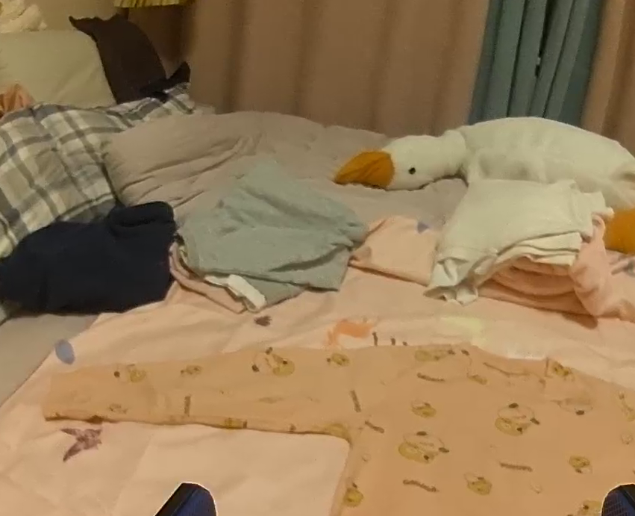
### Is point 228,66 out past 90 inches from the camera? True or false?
False

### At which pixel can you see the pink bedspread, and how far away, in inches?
234,479, 14.6 inches

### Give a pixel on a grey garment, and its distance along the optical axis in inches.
264,240, 28.2 inches

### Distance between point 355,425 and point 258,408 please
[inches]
4.0

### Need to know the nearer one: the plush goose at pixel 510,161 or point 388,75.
plush goose at pixel 510,161

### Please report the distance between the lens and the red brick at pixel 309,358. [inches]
Not found

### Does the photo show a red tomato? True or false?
False

